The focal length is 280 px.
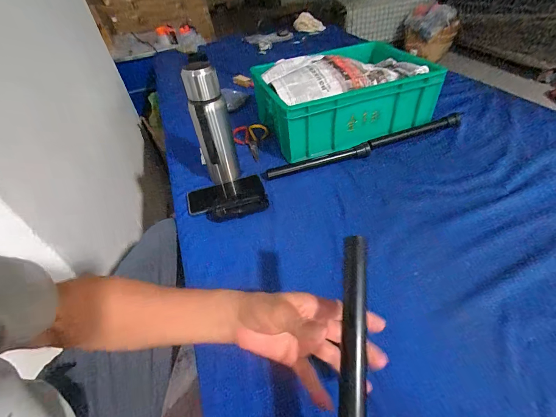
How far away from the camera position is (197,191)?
2.007 feet

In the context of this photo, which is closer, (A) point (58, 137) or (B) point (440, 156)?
(B) point (440, 156)

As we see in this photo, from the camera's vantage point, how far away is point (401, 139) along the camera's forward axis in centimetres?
67.7

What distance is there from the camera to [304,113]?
1.935 ft

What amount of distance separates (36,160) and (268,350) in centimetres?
89.8

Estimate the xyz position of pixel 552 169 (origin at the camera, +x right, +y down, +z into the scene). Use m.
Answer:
(0.546, -0.077, 0.559)

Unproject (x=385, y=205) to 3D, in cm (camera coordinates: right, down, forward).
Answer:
(20.4, -0.6, 53.6)

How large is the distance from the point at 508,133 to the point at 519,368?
0.56 metres

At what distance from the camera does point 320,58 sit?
2.341 feet

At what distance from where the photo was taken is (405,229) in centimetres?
49.4

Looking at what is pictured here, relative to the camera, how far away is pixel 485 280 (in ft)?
1.36

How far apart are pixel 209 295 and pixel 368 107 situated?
522mm

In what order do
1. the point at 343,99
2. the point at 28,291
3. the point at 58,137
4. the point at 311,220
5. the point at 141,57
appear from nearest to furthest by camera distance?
the point at 28,291 → the point at 311,220 → the point at 343,99 → the point at 58,137 → the point at 141,57

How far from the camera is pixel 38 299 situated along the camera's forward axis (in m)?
0.30

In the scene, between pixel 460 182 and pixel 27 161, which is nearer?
pixel 460 182

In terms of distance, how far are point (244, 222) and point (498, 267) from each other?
0.42m

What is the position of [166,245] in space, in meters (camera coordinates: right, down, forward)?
(-0.224, 0.075, 0.564)

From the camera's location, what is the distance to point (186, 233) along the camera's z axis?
0.53 m

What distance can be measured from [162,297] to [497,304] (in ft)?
1.47

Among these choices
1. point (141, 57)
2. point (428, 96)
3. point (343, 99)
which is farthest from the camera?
point (141, 57)

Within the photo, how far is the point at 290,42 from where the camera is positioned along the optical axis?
4.541ft

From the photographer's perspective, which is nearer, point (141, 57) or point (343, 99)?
point (343, 99)

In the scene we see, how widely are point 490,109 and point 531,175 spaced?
0.939 feet
